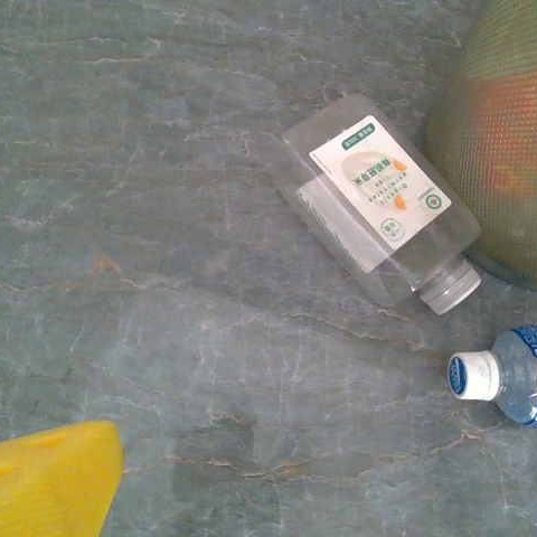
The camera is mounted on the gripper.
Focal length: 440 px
Query: Suppose the bottle @ (x=360, y=185) is moved to where the white cap @ (x=474, y=374) now sits. Which way does it go in the image, right or left?
Result: Right.
Query: Sorting the white cap @ (x=474, y=374) and the bottle @ (x=360, y=185) by pixel row counted from the top, smallest first, which ends up first in the list: the bottle @ (x=360, y=185) or the white cap @ (x=474, y=374)?
Result: The bottle.
Query: With pixel rows counted downward from the top edge, which has the larger row number, the bottle @ (x=360, y=185) or the white cap @ (x=474, y=374)?
Result: The white cap.
Query: In a frame centered on the bottle @ (x=360, y=185) with image x pointing right, is the x coordinate of the white cap @ (x=474, y=374) positive or negative?
Result: Positive.
